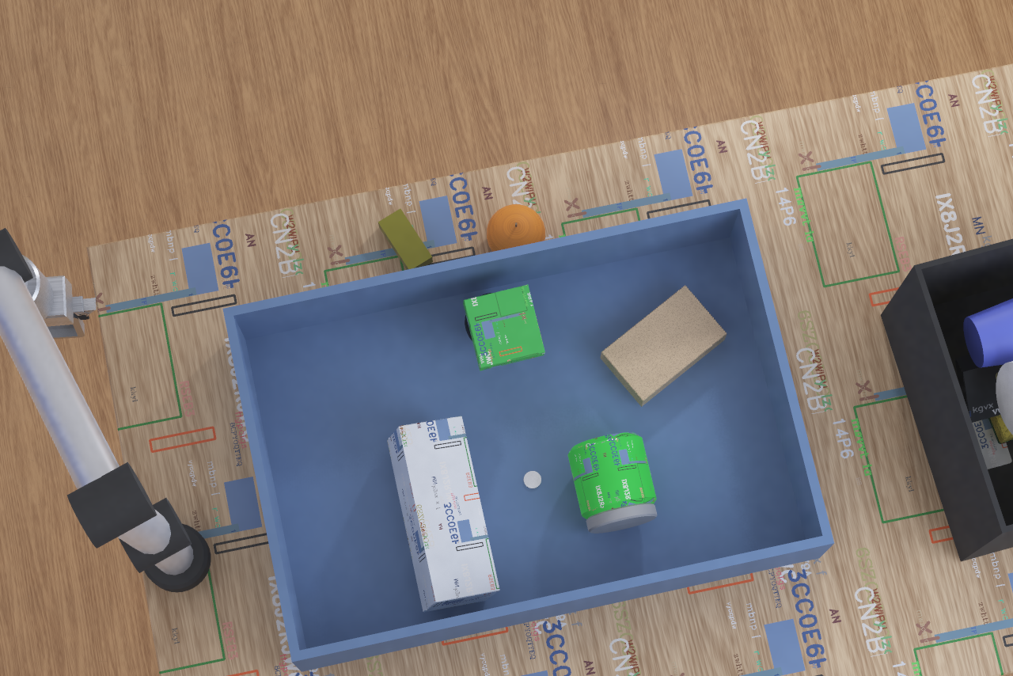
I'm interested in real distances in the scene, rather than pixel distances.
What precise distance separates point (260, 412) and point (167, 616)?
0.255m

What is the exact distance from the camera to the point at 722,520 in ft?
8.388

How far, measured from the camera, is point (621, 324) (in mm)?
2610

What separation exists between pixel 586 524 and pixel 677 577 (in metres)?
0.140

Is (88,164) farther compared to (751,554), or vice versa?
(88,164)

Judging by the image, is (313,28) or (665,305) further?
(313,28)

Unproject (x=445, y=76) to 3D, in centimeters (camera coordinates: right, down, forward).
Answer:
(-9.6, -41.0, 351.6)

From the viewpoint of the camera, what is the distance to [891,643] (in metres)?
2.527

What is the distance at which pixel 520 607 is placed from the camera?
7.927 feet

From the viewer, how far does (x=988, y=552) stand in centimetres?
252.2

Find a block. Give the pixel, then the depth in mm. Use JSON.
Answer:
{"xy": [404, 241], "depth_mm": 2613}

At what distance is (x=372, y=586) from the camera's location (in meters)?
2.539

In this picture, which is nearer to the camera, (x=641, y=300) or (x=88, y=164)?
(x=641, y=300)

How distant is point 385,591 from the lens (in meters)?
2.537

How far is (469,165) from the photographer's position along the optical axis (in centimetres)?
348.2

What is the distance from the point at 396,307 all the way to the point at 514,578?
344mm

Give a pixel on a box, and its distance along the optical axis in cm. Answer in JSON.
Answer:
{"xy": [442, 514], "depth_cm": 248.2}

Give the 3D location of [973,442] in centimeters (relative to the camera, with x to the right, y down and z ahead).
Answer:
(49.2, 10.9, 235.7)

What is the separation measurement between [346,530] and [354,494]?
43 mm
